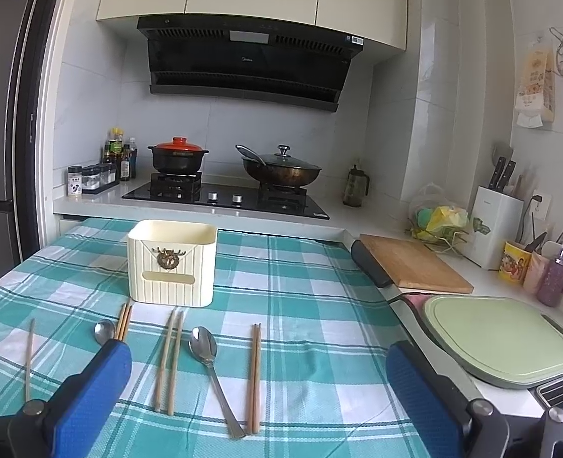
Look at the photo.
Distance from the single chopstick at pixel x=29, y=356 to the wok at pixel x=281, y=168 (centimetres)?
96.4
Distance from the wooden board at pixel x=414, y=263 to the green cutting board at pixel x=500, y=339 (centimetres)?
31.6
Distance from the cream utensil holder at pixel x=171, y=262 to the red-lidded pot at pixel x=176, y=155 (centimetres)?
72.8
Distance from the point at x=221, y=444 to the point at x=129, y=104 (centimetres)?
153.2
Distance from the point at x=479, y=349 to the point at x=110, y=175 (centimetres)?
136.2
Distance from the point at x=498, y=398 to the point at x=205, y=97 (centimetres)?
152.9
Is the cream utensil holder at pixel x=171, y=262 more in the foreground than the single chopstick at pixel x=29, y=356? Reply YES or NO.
NO
